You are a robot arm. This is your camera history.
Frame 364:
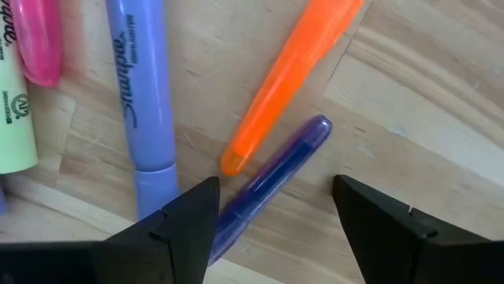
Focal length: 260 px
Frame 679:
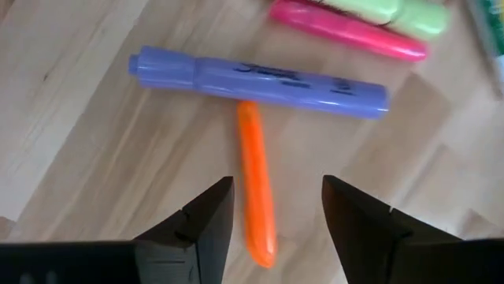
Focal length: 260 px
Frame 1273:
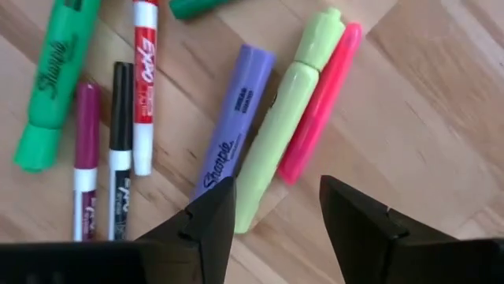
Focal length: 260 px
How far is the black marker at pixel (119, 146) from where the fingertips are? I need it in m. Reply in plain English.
Around 0.090 meters, I'd say.
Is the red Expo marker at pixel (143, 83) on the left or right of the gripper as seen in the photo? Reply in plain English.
left
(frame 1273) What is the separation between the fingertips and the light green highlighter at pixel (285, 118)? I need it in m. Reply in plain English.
0.035 meters in a straight line.
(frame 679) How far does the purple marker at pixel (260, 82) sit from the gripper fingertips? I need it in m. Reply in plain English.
0.047 meters from the fingertips.
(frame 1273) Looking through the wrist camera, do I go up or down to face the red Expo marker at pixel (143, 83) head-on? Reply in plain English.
Should be up.
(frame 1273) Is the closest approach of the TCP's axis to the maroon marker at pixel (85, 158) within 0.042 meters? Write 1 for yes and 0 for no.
0
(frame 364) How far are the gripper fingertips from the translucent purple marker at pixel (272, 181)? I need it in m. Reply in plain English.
0.009 meters, roughly.
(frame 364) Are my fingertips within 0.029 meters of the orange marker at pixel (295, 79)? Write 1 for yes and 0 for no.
0
